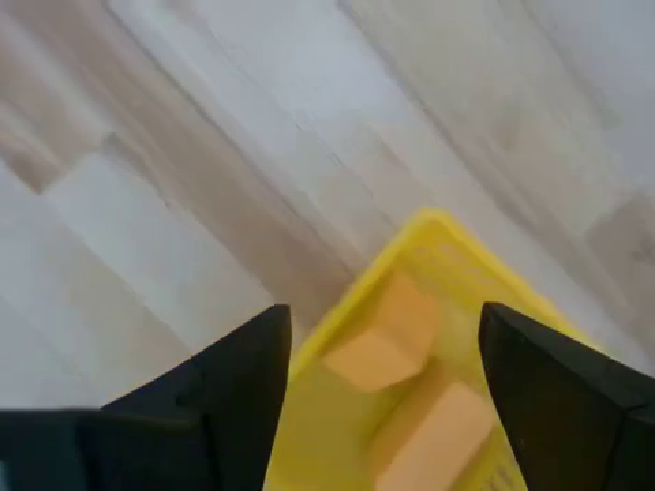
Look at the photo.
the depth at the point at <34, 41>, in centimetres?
roughly 19.3cm

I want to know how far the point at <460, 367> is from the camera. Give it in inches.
roughly 8.4in

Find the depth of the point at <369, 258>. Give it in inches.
roughly 8.3in

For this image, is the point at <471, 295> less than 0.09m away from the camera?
no

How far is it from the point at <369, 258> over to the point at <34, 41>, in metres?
roughly 0.174m

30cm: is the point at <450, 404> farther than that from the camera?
no

